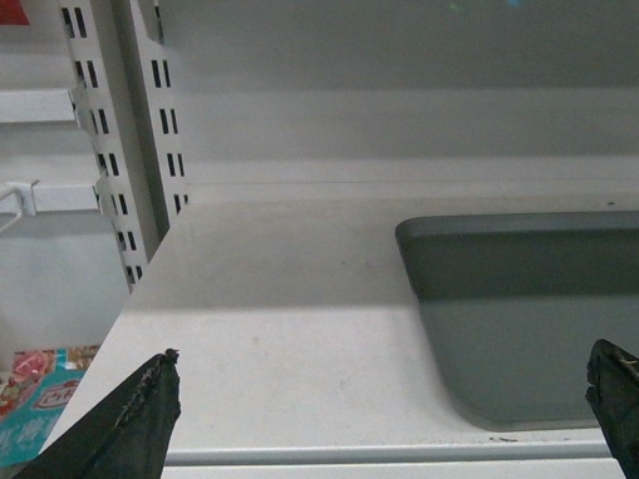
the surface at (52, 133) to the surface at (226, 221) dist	0.206 m.
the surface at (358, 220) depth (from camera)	0.539 m.
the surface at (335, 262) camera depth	0.464 m.
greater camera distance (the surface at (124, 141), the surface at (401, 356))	The surface at (124, 141).
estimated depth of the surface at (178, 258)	0.481 m.
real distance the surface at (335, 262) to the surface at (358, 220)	0.090 m.
